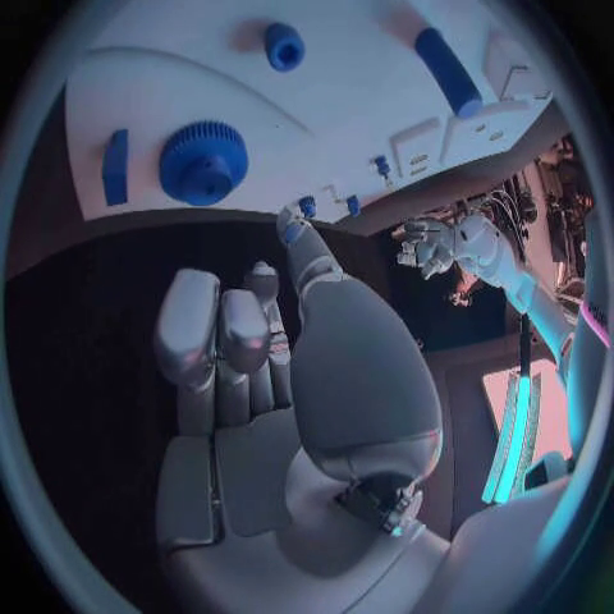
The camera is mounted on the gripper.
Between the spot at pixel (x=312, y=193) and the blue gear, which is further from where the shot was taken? the spot at pixel (x=312, y=193)
